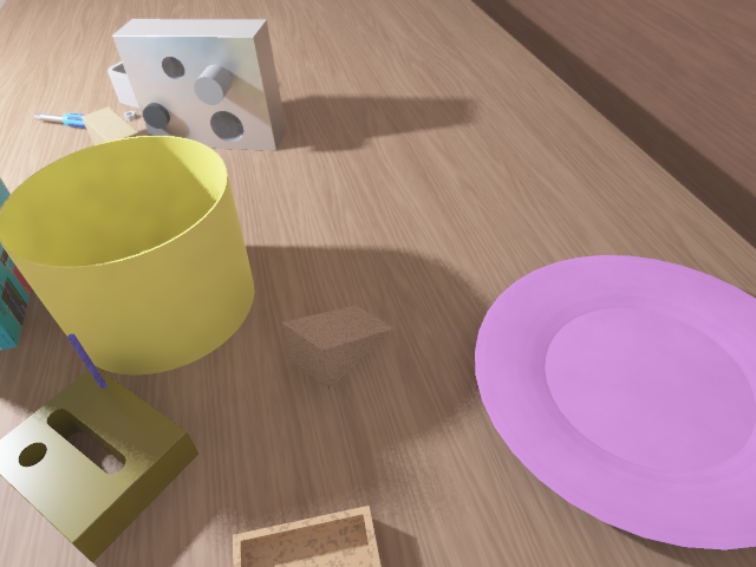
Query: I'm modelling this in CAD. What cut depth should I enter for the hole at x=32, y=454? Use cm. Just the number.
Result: 1.5
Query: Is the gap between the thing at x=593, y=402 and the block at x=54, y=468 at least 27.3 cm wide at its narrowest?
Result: No.
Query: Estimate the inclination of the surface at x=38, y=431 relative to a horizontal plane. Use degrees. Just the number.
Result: 0
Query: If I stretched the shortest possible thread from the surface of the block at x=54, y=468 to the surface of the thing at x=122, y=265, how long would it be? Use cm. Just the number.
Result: 1.3
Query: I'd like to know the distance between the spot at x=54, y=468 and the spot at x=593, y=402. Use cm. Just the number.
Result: 35.0
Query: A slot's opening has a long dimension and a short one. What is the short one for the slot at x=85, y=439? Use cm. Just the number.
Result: 1.4
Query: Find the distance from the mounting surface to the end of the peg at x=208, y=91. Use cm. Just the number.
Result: 2.9
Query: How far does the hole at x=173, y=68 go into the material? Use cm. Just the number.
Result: 2.3
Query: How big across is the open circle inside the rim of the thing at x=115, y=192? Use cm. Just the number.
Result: 15.6
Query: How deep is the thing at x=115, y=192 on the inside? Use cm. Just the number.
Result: 11.0
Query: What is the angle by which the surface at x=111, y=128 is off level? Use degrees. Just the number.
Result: 0
